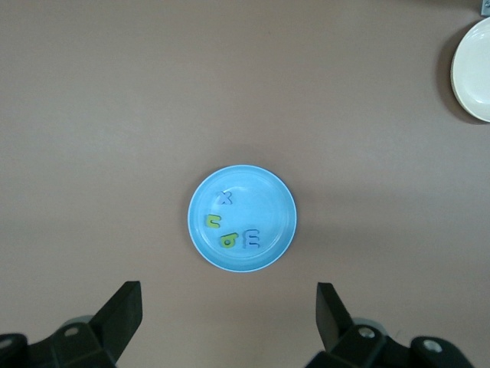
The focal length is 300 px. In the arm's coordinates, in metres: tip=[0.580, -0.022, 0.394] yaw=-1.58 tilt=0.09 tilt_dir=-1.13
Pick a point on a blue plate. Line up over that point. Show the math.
Blue plate: pixel (242, 208)
Spot straight below the gripper: (225, 210)
Offset right in the image ~ 0.032 m
Offset up in the image ~ 0.001 m
Image right, in the arm's axes = (cos(yaw), sin(yaw)) = (cos(-1.58), sin(-1.58)) = (-0.009, -1.000)
Image up, in the arm's axes = (-sin(yaw), cos(yaw)) = (1.000, -0.009)
Move = offset right * image right + offset up * image up = 0.032 * (-0.009, -1.000) + 0.001 * (1.000, -0.009) = (0.001, -0.032) m
New position = tip + move = (0.580, -0.022) + (0.001, -0.032) = (0.581, -0.054) m
Length of the move = sqrt(0.001**2 + (-0.032)**2) = 0.032 m
Lined up before the move (within 0.02 m)? 0.032 >= 0.02, so no
